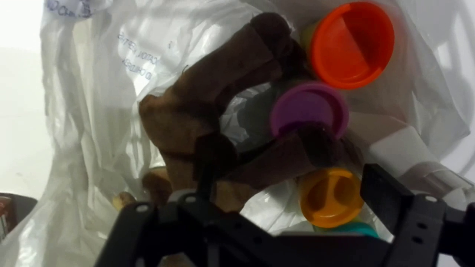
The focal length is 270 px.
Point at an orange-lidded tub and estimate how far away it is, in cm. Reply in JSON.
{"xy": [330, 198], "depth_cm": 21.1}
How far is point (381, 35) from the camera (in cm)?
16.6
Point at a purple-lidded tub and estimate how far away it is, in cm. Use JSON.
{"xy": [310, 104], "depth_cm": 18.1}
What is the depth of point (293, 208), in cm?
26.7
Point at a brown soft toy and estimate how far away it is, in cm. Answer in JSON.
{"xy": [174, 122], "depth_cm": 18.4}
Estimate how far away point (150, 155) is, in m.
0.23
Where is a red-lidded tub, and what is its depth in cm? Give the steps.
Location: (353, 44)
Endpoints: (327, 14), (378, 76)
Size in the image = √((378 − 327)² + (76 − 14)²) = 80 px
True size ≈ 5.1 cm
Depth = focal length × true size ÷ size in the image = 270 × 5.1 ÷ 80 = 17.2 cm
